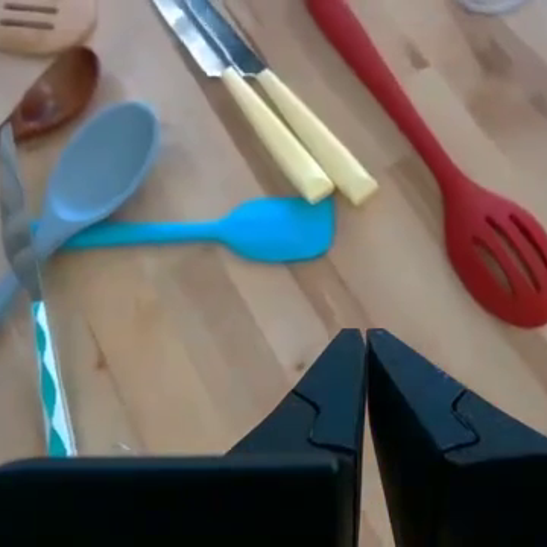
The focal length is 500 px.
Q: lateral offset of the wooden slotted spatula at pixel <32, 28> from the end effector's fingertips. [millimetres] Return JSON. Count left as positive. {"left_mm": 215}
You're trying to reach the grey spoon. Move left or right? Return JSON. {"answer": "left"}
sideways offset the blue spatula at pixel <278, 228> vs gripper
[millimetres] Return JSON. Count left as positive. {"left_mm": 39}
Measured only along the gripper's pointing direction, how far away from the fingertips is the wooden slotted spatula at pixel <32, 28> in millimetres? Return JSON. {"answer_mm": 280}
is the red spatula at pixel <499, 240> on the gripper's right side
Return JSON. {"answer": true}
